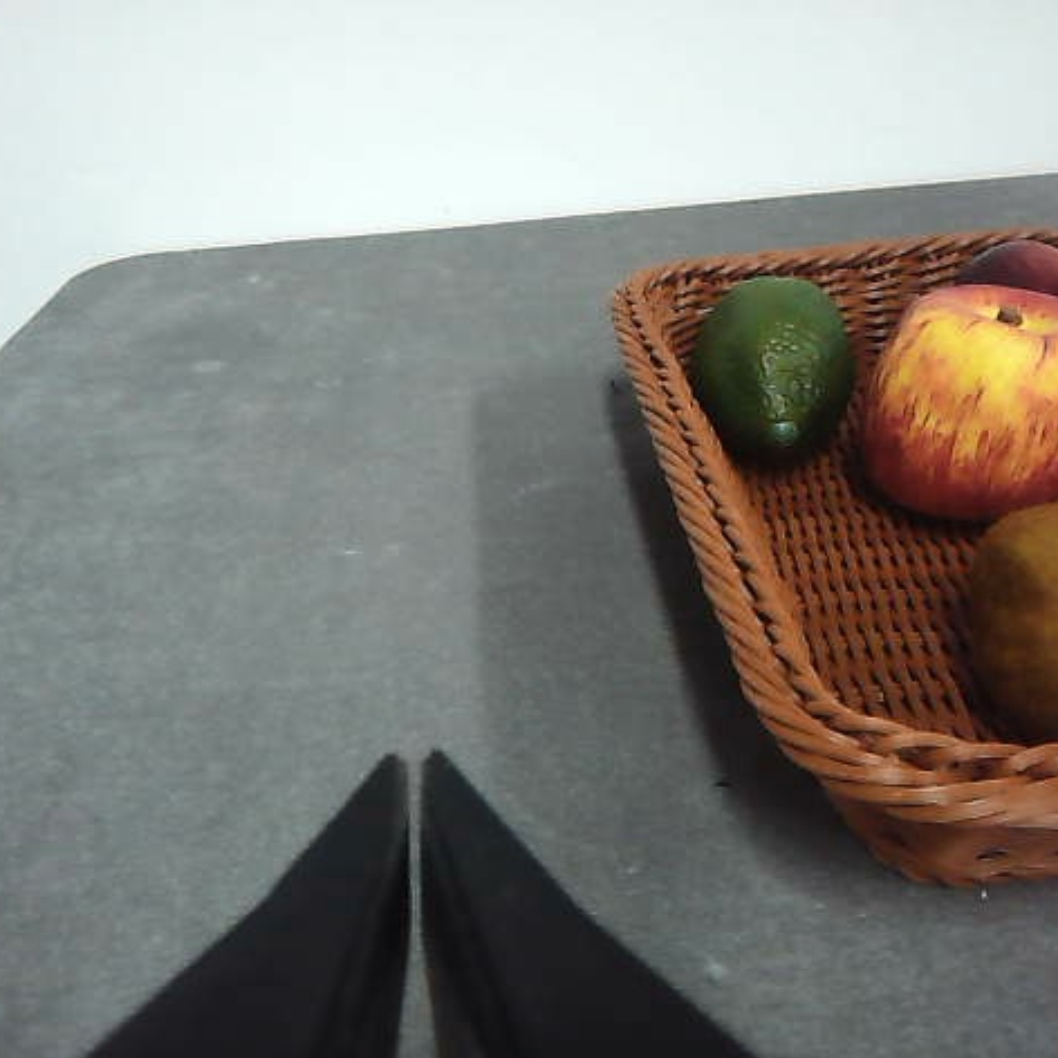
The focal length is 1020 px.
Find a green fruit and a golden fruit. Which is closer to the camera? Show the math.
Green fruit: at (778, 366), depth ≈ 34.8 cm
Golden fruit: at (1050, 617), depth ≈ 23.8 cm
Compare the depths: 23.8 < 34.8
Answer: golden fruit
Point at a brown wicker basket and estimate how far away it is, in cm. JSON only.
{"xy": [758, 563], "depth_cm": 24.1}
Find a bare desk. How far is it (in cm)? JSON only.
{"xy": [178, 583], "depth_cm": 36.7}
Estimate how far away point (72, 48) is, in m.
0.65
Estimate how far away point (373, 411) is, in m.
0.47
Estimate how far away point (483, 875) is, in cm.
9.1
